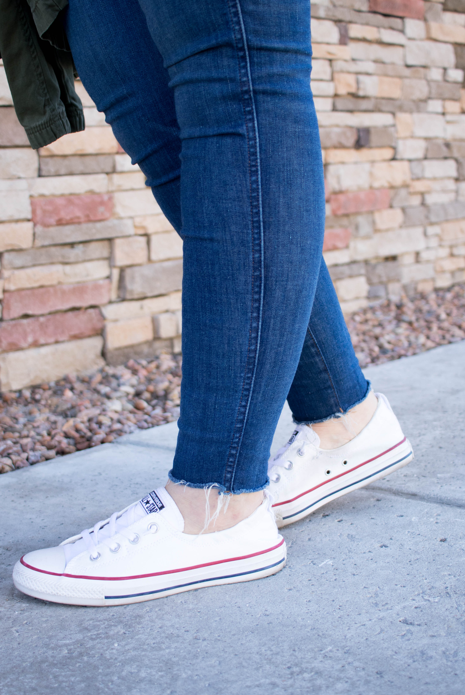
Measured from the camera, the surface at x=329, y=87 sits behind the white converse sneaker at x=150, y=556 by 138 cm.
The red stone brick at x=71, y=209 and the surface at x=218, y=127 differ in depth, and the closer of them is the surface at x=218, y=127.
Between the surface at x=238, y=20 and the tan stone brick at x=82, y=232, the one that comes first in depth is the surface at x=238, y=20.
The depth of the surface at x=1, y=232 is 171 cm.
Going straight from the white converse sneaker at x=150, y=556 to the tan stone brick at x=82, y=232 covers 98 cm.
